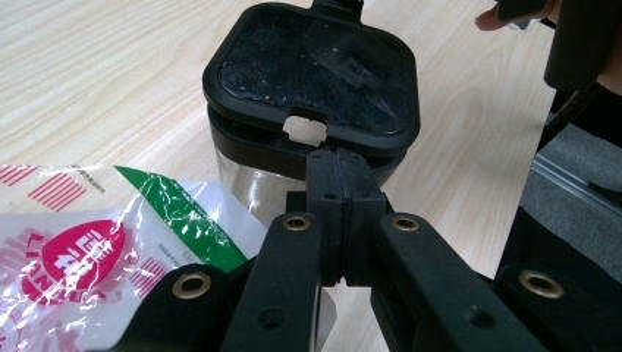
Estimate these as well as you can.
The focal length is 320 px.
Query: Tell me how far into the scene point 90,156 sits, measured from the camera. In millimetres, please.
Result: Point 90,156 appears at a camera distance of 184 mm.
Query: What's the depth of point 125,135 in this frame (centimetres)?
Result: Point 125,135 has a depth from the camera of 19.4 cm.
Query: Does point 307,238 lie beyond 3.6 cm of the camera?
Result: yes
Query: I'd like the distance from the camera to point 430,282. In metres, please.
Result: From the viewpoint of this photo, point 430,282 is 0.056 m away.
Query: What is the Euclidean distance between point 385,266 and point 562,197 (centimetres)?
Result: Measured in 3D, the distance from point 385,266 to point 562,197 is 126.3 cm.
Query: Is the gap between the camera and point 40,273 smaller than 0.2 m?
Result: yes
